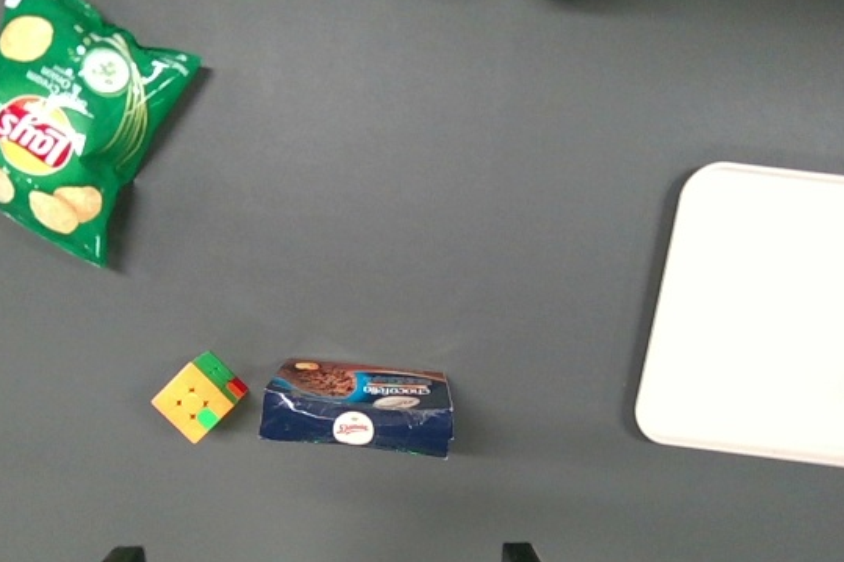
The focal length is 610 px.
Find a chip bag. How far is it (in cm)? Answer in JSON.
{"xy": [60, 115], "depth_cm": 47.6}
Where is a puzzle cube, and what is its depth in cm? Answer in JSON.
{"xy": [199, 396], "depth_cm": 53.4}
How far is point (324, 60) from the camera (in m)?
0.489
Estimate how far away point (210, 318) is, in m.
0.551
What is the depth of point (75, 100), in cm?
47.4
